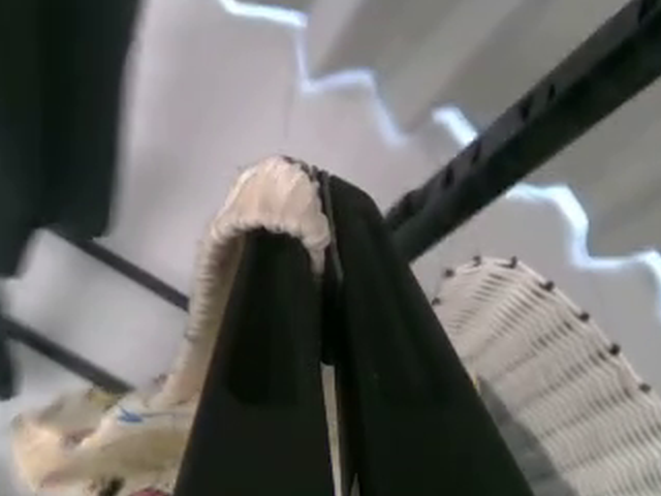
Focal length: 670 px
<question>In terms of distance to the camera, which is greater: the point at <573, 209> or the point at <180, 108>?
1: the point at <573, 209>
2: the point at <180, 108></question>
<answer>1: the point at <573, 209></answer>
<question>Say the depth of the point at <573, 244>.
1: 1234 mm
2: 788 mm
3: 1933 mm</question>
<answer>1: 1234 mm</answer>
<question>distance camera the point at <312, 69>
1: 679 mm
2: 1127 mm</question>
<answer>2: 1127 mm</answer>
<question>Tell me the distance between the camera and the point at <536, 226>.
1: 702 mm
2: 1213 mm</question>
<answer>2: 1213 mm</answer>
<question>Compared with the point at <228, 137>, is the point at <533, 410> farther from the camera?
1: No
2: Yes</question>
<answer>1: No</answer>
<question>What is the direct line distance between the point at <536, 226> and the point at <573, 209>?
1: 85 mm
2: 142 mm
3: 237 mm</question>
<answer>1: 85 mm</answer>
